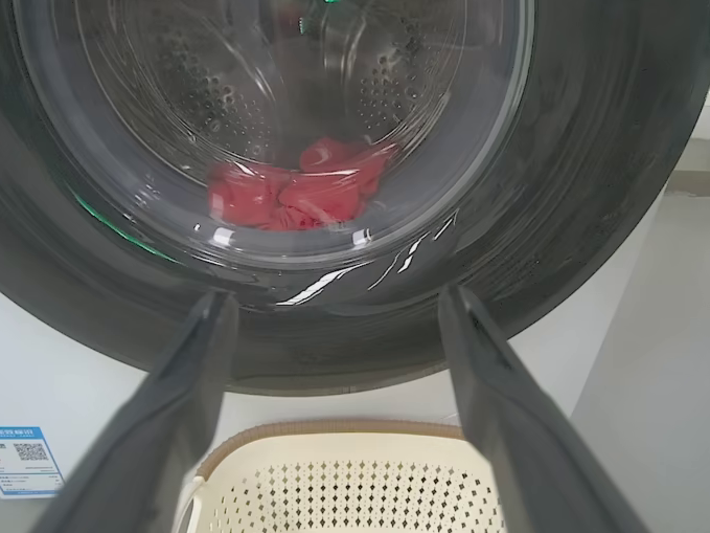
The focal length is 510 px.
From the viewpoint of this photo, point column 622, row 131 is 31.3 centimeters away.
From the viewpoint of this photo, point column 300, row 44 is 36.1 centimeters away.
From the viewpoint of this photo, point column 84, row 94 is 34.8 centimeters away.
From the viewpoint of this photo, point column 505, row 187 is 34.9 centimeters away.
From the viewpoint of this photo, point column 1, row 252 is 33.6 centimeters away.
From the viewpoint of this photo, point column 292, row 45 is 36.1 centimeters away.
